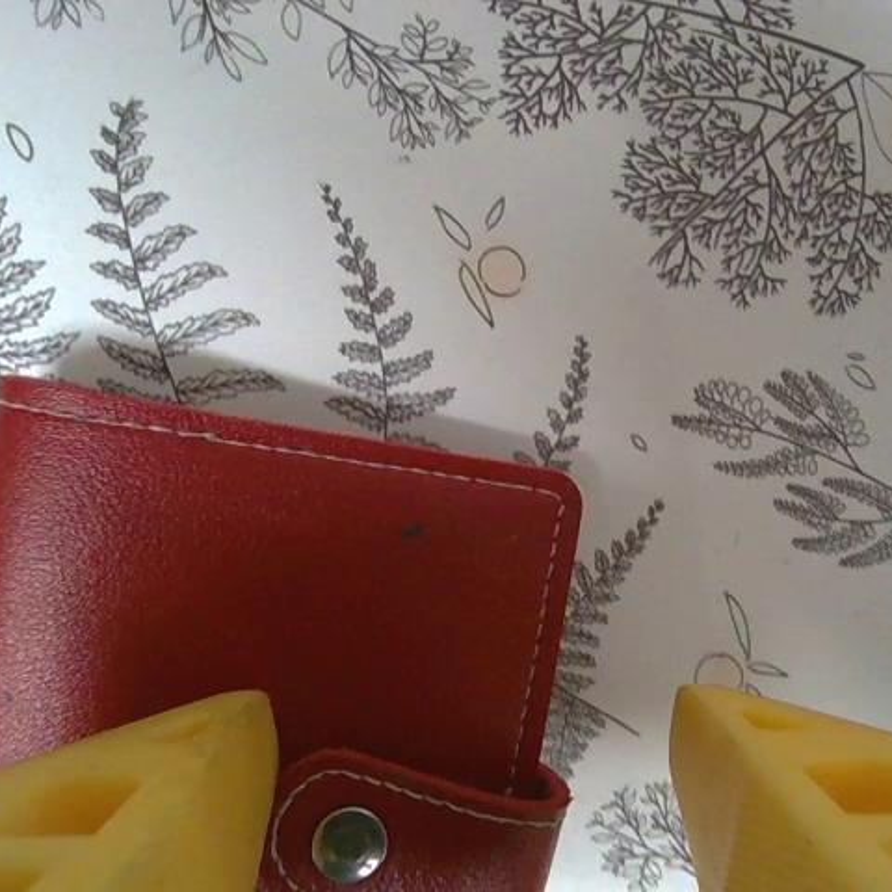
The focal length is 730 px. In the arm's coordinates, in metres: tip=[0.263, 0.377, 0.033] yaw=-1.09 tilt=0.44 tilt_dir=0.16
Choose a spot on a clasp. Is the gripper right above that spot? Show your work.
Clasp: at (350, 848)
Spot straight below the gripper: (474, 719)
Offset right in the image ~ -0.016 m
Offset up in the image ~ -0.012 m
Image right, in the arm's axes = (cos(yaw), sin(yaw)) = (cos(-1.09), sin(-1.09)) = (0.462, -0.887)
Image up, in the arm's axes = (-sin(yaw), cos(yaw)) = (0.887, 0.462)
Move = offset right * image right + offset up * image up = -0.016 * (0.462, -0.887) + (-0.012) * (0.887, 0.462) = (-0.018, 0.009) m
Goal = tip + move = (0.263, 0.377) + (-0.018, 0.009) = (0.245, 0.386) m
Length of the move = sqrt((-0.018)**2 + 0.009**2) = 0.02012 m
Lined up (within 0.02 m)? 0.02012 >= 0.02, so no
